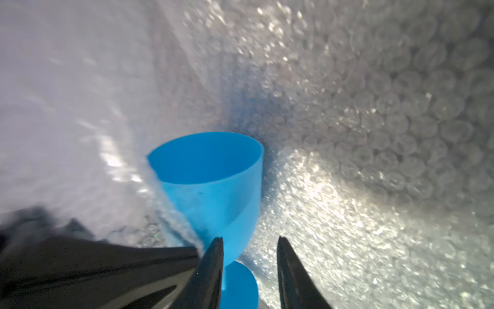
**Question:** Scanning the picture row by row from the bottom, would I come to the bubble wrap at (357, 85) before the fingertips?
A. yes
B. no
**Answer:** B

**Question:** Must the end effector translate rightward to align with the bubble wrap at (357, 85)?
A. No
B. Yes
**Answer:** B

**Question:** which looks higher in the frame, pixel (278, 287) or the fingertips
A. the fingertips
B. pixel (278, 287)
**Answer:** A

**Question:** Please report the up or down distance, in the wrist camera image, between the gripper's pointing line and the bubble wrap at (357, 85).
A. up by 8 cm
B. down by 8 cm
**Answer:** A

